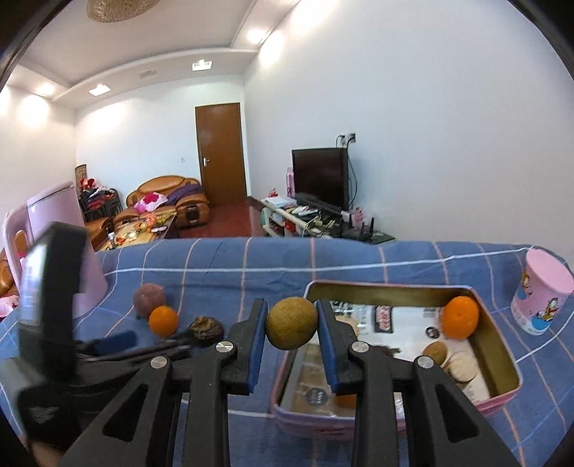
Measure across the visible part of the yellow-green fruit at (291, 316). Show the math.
True size ≈ 2.8 cm
Edge pixels: (291, 296), (291, 350)
Apparent size = 350 - 296 = 54 px
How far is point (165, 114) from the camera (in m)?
3.140
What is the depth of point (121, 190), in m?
3.195
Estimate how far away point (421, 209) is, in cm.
107.4
